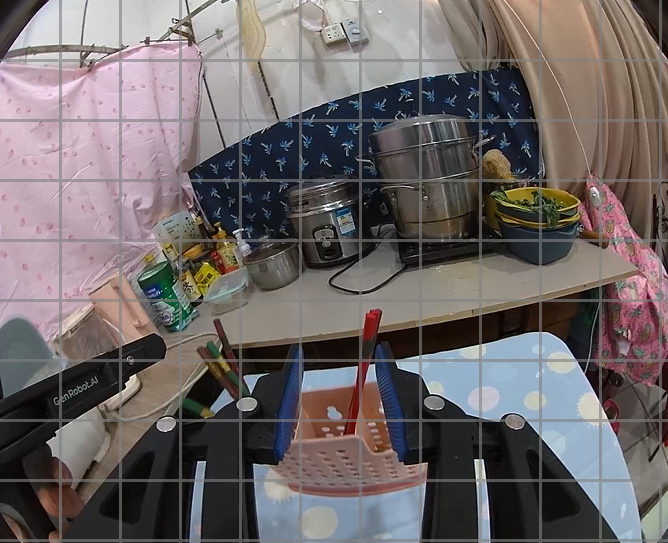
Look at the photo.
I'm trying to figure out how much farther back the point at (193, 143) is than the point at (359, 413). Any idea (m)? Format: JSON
{"estimate_m": 0.814}
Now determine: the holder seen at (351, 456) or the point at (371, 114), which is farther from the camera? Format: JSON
{"estimate": "point at (371, 114)"}
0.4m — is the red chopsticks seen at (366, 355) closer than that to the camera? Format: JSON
{"estimate": true}
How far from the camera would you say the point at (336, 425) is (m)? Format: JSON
{"estimate_m": 0.282}
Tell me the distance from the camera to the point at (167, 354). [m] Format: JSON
{"estimate_m": 0.593}
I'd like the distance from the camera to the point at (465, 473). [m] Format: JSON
{"estimate_m": 0.047}
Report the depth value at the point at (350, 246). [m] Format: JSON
{"estimate_m": 0.809}
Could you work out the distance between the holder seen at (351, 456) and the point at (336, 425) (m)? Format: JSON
{"estimate_m": 0.072}
